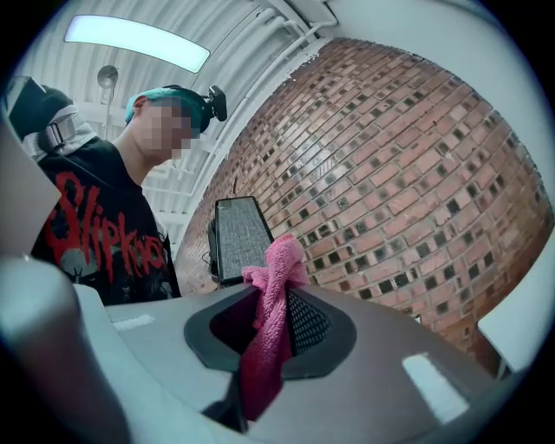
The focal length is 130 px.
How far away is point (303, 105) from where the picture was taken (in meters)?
0.670

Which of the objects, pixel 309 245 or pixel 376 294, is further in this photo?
pixel 309 245

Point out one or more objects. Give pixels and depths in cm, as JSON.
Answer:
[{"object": "cloth", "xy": [270, 312], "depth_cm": 8.6}]

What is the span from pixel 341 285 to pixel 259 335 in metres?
0.529

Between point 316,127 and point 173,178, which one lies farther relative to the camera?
point 173,178

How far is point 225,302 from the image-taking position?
6.8 centimetres

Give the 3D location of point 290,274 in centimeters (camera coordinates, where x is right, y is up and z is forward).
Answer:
(1.2, -4.8, 10.3)

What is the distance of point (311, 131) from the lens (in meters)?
0.630

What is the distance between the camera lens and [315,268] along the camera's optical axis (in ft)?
1.859

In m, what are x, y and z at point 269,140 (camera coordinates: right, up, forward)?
(-0.048, 0.539, 0.850)

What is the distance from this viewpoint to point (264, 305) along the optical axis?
0.089 metres

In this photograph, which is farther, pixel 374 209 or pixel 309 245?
pixel 309 245

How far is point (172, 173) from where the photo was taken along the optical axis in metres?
1.435

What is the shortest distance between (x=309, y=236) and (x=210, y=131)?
5.594 feet

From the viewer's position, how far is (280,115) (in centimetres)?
79.8

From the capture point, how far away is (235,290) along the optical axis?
3.34 inches

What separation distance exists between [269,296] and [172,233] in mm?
3798

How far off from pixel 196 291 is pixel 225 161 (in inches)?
76.08
